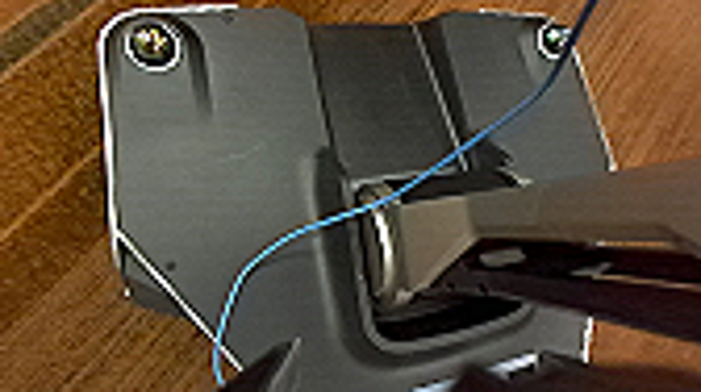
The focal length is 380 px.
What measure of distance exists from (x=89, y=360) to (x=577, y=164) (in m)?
0.808

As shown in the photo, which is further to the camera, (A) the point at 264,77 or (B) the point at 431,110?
(B) the point at 431,110

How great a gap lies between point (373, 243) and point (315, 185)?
0.339ft

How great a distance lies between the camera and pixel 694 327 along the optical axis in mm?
160

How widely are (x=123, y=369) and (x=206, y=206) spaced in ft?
1.342

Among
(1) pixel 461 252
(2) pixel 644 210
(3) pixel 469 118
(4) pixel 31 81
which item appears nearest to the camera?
(2) pixel 644 210

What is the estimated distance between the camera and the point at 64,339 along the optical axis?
59.8 centimetres

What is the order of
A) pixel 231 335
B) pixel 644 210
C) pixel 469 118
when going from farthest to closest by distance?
pixel 469 118, pixel 231 335, pixel 644 210

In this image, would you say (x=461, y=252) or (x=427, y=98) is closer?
(x=461, y=252)

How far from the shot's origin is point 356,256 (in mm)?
379

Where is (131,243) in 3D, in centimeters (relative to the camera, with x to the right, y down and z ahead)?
(-21.5, 4.7, 37.2)

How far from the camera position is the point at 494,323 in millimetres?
413

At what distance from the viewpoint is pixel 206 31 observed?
0.437m

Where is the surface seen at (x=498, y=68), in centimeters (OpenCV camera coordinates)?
(21.4, -18.5, 54.8)

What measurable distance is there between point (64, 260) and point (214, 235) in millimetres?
391

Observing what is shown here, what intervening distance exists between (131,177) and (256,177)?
124mm

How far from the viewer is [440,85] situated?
0.545m

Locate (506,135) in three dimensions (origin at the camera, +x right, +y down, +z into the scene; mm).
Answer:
(217, -85, 525)

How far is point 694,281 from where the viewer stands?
0.629ft

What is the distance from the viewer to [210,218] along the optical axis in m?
0.393

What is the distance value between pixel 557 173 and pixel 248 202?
0.420m

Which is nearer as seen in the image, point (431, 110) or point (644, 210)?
point (644, 210)

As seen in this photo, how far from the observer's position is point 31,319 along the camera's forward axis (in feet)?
1.947
